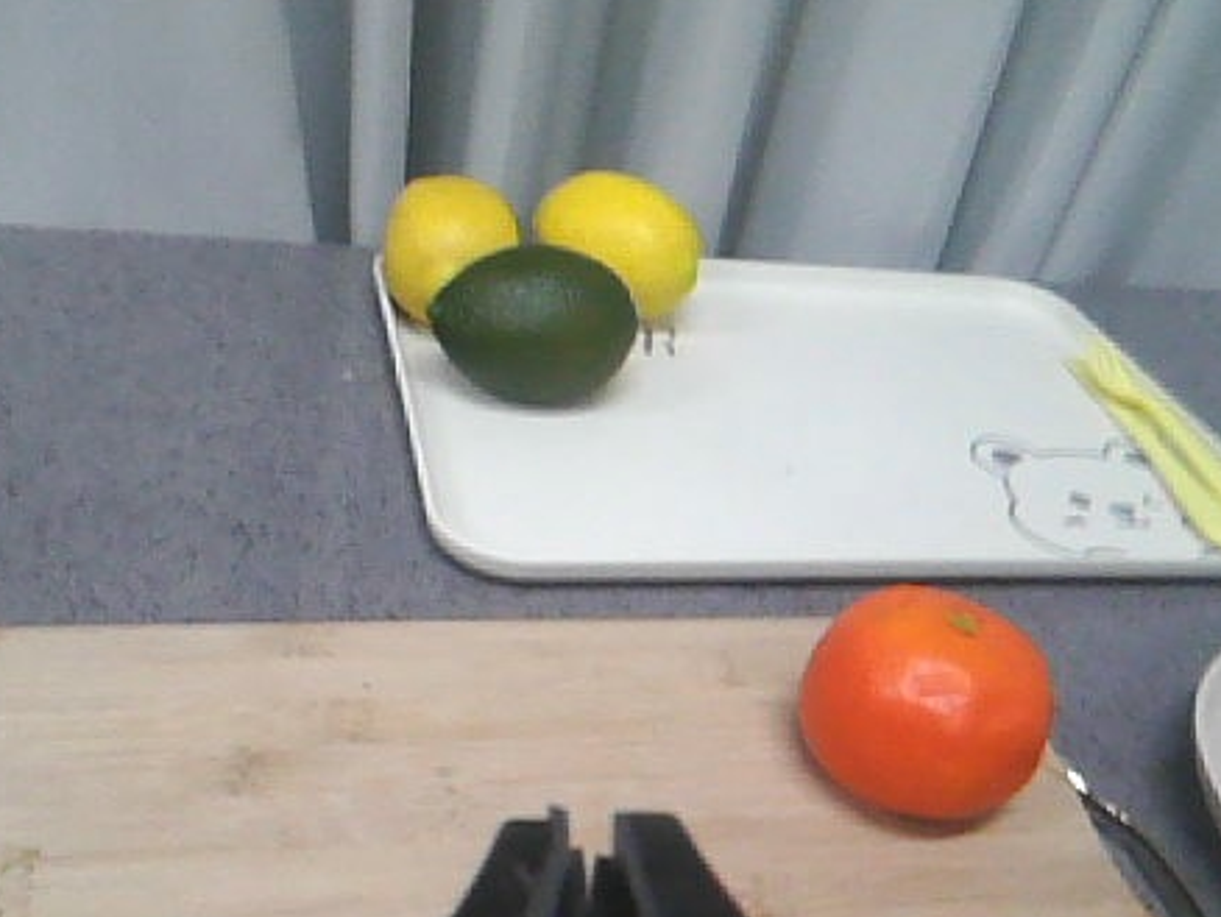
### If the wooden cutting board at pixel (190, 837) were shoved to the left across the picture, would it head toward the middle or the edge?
the edge

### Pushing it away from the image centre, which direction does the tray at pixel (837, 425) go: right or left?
right

